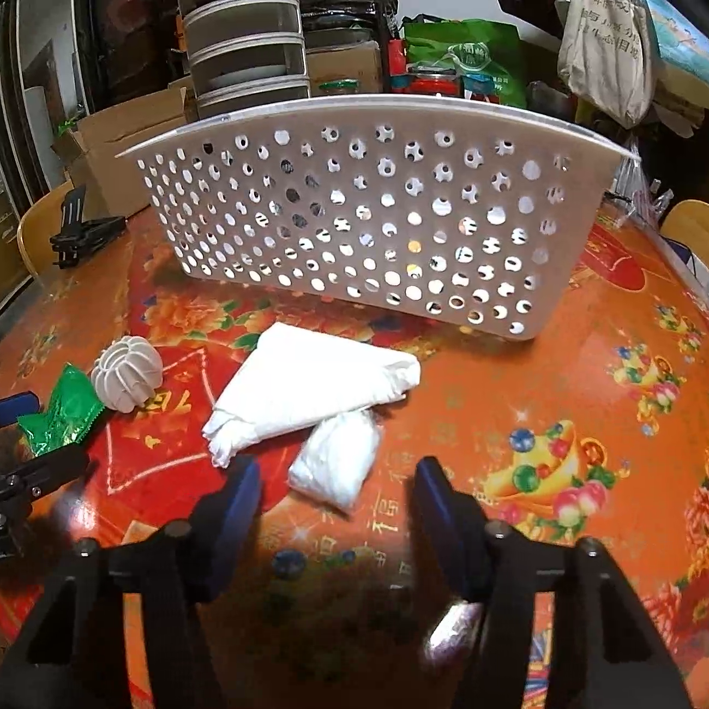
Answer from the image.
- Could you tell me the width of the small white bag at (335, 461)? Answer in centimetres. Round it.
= 3
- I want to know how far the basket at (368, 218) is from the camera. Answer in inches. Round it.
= 5
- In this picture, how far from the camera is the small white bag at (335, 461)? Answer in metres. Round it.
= 0.12
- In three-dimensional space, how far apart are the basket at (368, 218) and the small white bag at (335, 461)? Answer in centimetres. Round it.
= 11
